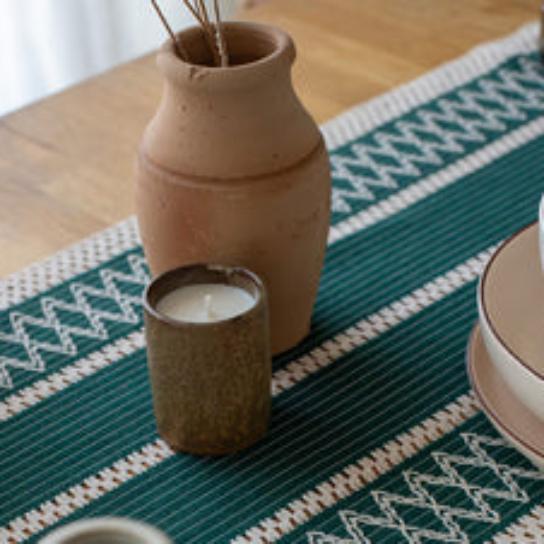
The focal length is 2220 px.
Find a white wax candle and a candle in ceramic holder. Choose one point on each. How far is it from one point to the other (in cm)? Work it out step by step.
White wax candle: at (205, 302), depth: about 120.1 cm
Candle in ceramic holder: at (208, 357), depth: about 118.7 cm
Difference in the image plane: about 3.1 cm
Depth difference = 120.1 - 118.7 = 1.4 cm
Total distance = sqrt(difference in the image plane^2 + depth difference^2) = sqrt(3.1^2 + 1.4^2) = 3.4 cm
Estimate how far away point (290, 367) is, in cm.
129.7
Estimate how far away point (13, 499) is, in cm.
120.8
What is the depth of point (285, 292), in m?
1.269
